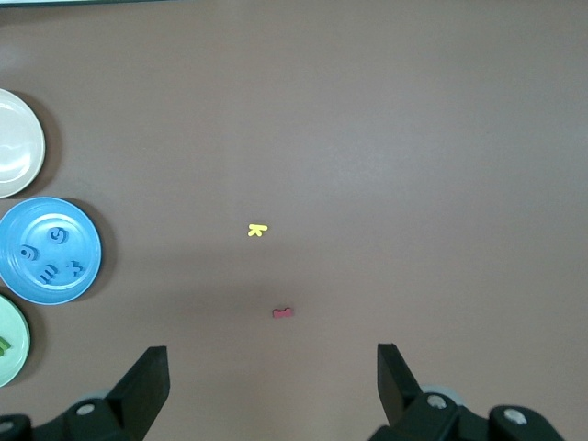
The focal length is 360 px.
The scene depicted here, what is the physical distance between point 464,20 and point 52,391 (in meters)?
1.035

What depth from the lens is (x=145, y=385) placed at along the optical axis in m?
0.126

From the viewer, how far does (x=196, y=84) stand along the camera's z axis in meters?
0.639

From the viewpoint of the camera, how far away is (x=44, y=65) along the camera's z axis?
2.106 ft

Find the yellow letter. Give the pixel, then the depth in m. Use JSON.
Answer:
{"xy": [258, 229], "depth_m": 0.651}

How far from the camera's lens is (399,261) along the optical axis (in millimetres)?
655

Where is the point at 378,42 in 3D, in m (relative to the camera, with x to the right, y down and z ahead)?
(0.146, -0.318, 0.627)

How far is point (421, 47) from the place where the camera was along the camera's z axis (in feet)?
2.054

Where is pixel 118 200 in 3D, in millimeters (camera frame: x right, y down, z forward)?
(-330, -39, 657)

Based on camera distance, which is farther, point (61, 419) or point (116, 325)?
point (116, 325)

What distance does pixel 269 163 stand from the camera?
0.646 meters

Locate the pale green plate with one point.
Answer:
[12,341]

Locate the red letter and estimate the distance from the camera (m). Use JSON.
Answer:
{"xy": [284, 313], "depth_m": 0.663}

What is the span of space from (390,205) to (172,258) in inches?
16.31

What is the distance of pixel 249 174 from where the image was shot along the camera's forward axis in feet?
2.128

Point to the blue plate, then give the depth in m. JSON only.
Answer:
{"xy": [48, 251], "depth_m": 0.660}

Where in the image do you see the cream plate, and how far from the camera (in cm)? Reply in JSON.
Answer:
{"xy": [18, 142], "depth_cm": 64.5}

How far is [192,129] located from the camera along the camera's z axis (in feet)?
2.116

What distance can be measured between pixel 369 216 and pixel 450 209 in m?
0.148

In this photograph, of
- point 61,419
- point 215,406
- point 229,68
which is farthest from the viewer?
point 215,406

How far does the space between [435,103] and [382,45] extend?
0.455 ft
